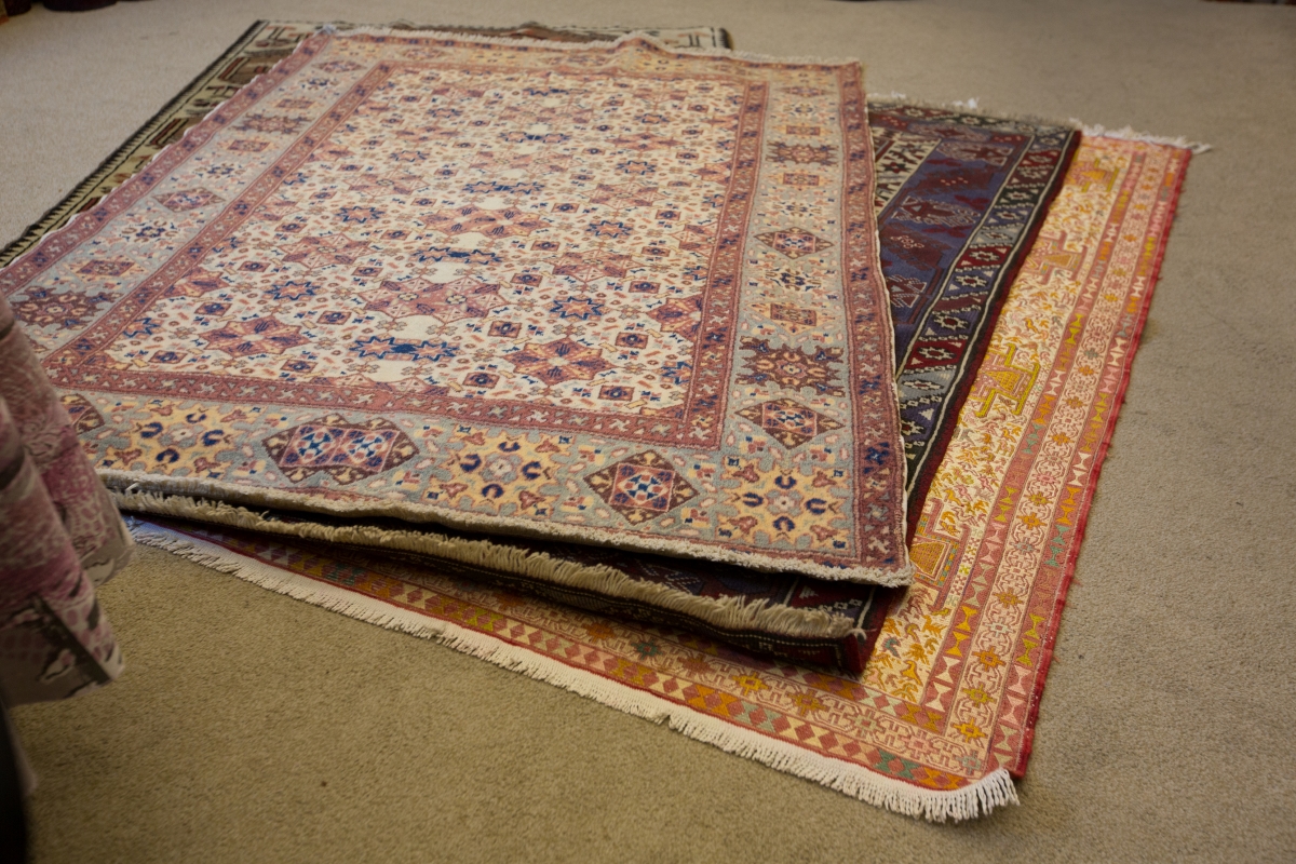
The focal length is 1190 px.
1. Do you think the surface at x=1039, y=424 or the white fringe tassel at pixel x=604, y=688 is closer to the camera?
Closer: the white fringe tassel at pixel x=604, y=688
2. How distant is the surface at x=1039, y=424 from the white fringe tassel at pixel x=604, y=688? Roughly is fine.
Roughly 0.9 m in a straight line.
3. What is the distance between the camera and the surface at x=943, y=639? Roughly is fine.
Close to 1.6 m.
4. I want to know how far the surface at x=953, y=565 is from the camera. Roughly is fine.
1.7 m.
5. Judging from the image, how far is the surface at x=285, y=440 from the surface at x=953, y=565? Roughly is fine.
Close to 1.0 m.
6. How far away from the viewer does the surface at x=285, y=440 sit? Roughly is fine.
Approximately 1.8 m.
